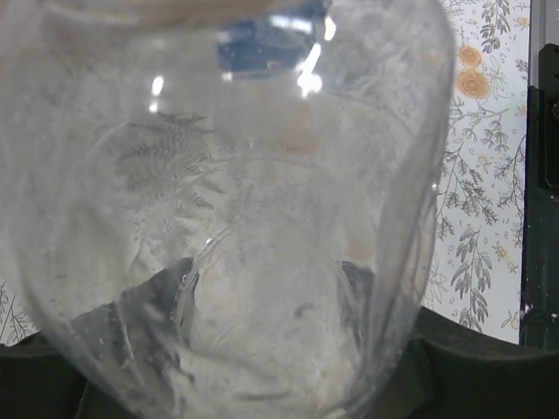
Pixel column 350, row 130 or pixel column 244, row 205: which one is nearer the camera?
pixel column 244, row 205
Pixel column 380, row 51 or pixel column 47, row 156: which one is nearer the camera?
pixel column 47, row 156
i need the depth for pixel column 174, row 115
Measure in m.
0.325 m
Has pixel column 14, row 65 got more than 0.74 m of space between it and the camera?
no
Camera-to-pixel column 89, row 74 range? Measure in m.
0.333 m
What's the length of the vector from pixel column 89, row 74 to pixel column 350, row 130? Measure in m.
0.234 m
